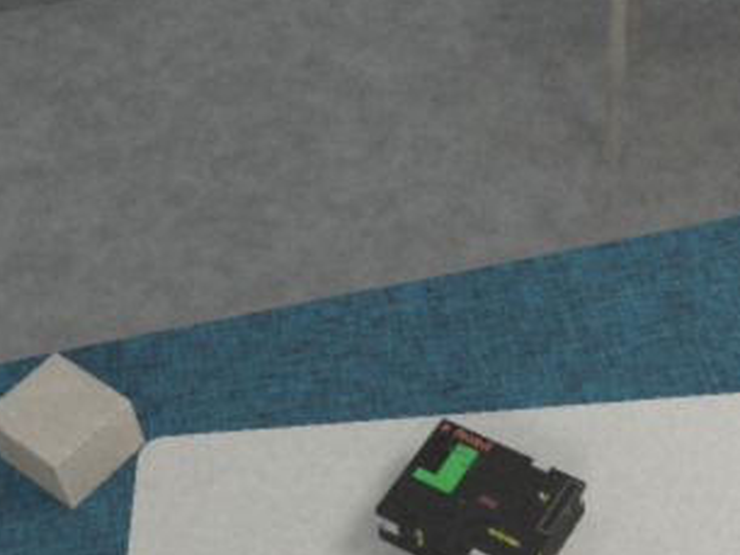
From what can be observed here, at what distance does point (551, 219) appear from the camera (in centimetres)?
232.0

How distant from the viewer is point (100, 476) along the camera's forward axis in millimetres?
877

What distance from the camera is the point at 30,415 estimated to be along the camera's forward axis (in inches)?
34.09

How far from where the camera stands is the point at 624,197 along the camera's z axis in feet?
7.675

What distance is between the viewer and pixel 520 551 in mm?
776

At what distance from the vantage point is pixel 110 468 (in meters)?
0.882

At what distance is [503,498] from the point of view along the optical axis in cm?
80.2

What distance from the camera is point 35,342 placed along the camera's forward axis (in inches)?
88.06

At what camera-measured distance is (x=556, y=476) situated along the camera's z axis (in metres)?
0.809
